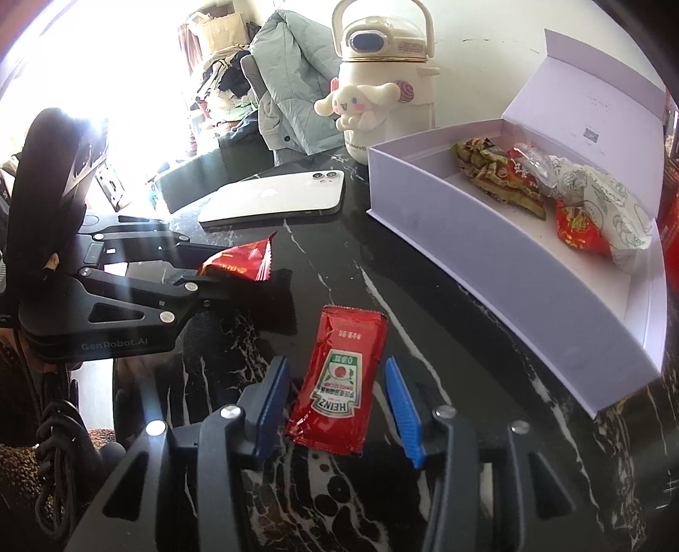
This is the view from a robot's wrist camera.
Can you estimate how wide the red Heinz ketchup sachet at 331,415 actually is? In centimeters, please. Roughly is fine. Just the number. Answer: 3
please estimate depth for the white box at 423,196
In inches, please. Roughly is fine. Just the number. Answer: 6
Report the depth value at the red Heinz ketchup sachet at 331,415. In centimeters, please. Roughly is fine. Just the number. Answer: 11
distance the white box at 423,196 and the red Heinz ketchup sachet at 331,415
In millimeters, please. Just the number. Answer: 131
